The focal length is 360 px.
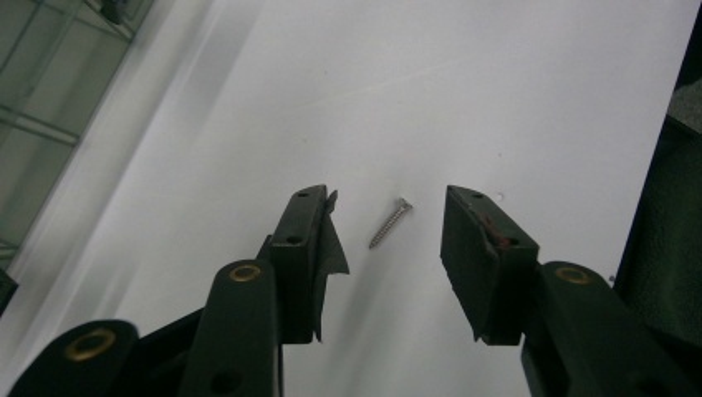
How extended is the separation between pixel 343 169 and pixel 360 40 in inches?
2.29

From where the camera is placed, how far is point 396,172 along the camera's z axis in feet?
0.499

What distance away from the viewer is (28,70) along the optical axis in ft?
0.488

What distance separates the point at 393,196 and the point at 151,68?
11.6cm

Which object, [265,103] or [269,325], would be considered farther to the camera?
[265,103]

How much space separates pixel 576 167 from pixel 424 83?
76 millimetres

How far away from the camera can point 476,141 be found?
0.508 ft

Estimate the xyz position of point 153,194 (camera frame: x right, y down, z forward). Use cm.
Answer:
(-8.2, -0.2, 14.7)

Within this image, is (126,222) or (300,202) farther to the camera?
(126,222)

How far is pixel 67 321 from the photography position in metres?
0.141

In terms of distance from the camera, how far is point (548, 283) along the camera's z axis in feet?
0.222

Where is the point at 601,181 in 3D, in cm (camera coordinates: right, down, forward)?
(10.9, -0.8, 15.6)

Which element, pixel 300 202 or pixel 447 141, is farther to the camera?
pixel 447 141

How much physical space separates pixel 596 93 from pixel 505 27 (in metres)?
0.050

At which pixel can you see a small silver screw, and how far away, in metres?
(391, 224), 0.148 metres

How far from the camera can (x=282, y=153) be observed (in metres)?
0.151

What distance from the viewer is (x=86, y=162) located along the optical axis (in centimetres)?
14.7

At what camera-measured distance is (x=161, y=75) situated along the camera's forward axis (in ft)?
0.500
